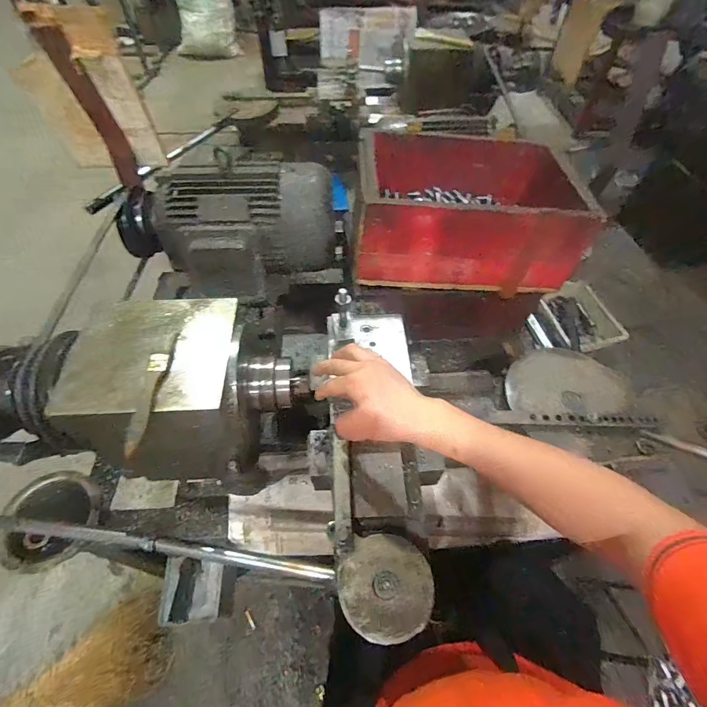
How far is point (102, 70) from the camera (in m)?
0.703
